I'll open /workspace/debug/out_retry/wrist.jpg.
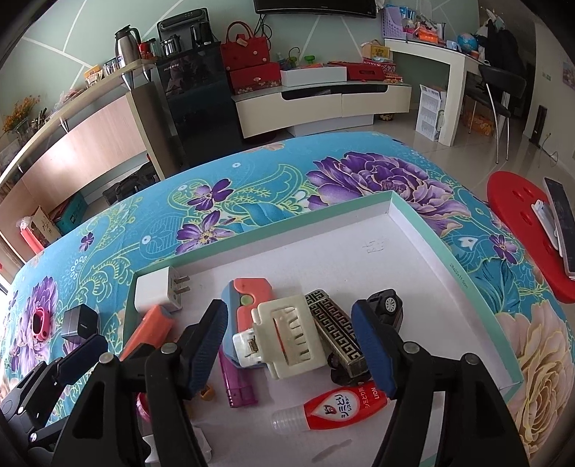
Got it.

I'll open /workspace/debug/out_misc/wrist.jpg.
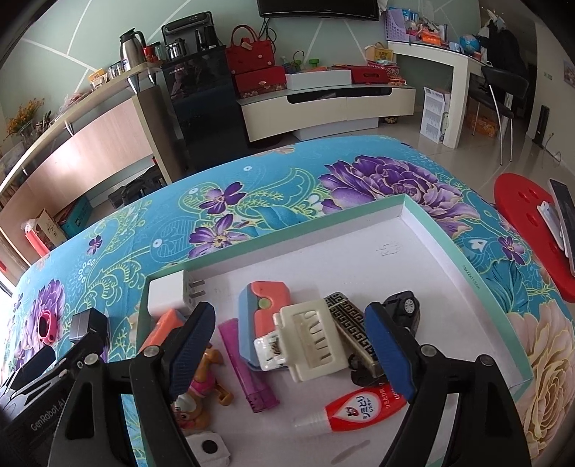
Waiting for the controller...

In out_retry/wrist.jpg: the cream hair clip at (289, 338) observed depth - 12.9cm
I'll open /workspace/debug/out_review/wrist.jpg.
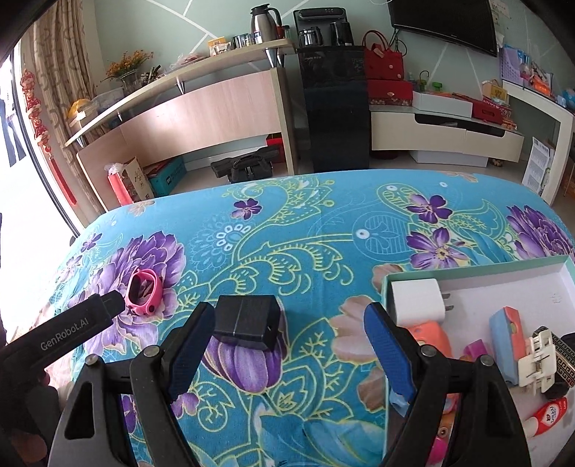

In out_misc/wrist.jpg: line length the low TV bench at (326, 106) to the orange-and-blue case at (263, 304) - 133.7cm
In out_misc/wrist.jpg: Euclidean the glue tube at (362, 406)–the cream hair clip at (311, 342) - 5.6cm
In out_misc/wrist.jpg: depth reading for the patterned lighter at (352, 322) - 13.3cm
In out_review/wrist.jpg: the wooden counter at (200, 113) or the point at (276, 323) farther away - The wooden counter at (200, 113)
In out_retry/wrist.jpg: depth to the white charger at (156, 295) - 17.3cm
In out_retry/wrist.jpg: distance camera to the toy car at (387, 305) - 13.4cm
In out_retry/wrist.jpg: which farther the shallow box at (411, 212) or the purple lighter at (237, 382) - The shallow box
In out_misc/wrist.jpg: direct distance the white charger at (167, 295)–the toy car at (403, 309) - 19.2cm
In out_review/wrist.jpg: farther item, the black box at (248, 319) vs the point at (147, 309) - The point at (147, 309)
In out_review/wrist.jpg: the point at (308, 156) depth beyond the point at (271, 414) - 123.7cm
